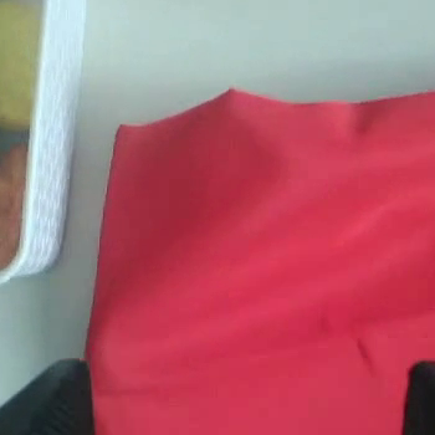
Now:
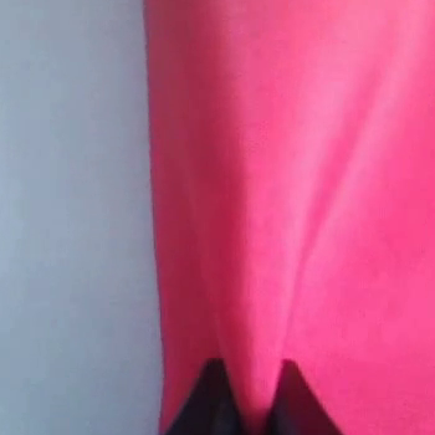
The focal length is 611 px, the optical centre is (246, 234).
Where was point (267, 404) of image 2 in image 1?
on the gripper
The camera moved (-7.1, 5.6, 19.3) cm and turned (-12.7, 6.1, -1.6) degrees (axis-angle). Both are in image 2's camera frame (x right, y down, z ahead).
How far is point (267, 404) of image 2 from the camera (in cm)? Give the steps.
Same point in image 1: it moves with the camera, so can't triangulate
Depth by eye ~ 9.8 cm
